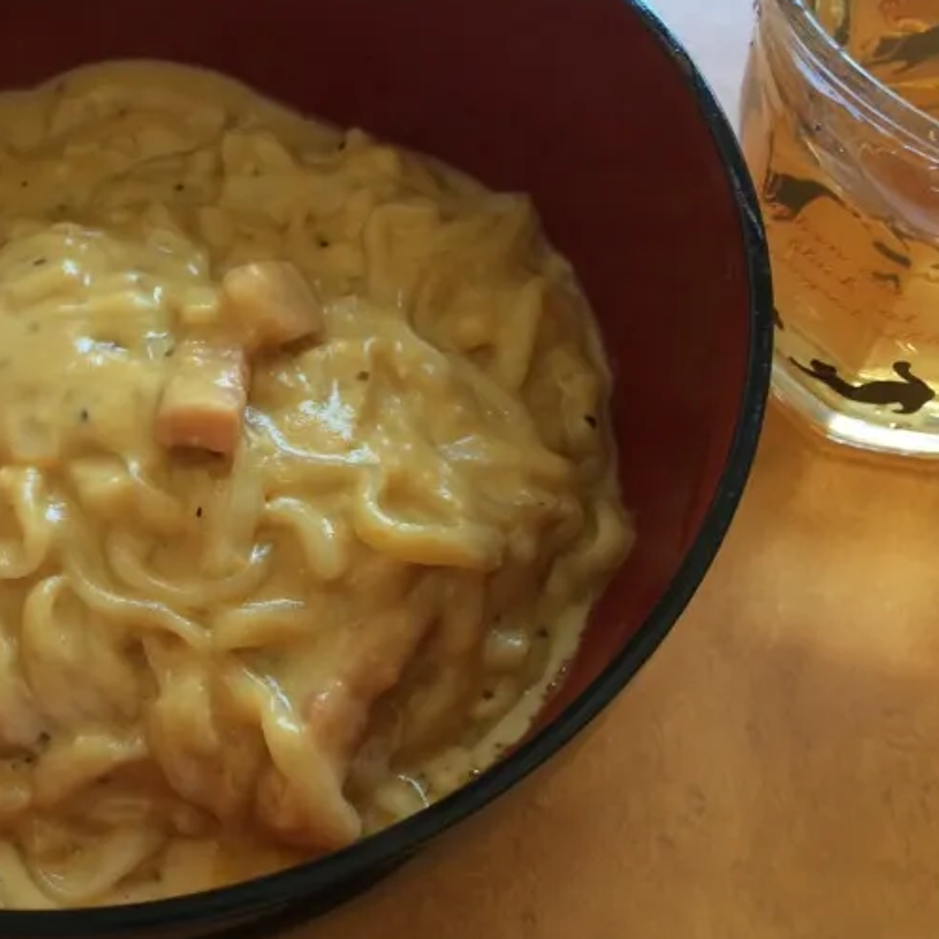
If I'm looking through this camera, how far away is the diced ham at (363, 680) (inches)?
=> The camera is 13.6 inches from the diced ham at (363, 680).
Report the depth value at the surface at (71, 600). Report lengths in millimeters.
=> Roughly 353 millimeters.
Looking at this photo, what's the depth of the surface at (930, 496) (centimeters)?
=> Estimated at 39.2 centimeters.
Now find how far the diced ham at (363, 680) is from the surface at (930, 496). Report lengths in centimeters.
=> Straight line: 10.4 centimeters.
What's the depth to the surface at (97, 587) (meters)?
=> Somewhere near 0.353 meters.
